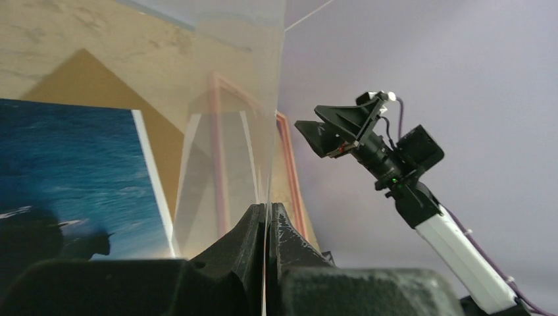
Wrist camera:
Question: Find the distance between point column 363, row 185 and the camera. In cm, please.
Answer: It's about 85.7 centimetres away.

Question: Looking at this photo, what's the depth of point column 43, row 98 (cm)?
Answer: Its depth is about 37.6 centimetres.

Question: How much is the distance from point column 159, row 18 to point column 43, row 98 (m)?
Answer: 0.339 metres or so.

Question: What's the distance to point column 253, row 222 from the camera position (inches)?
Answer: 4.4 inches.

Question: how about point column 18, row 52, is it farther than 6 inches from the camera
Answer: Yes.

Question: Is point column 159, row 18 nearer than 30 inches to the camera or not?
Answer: Yes.

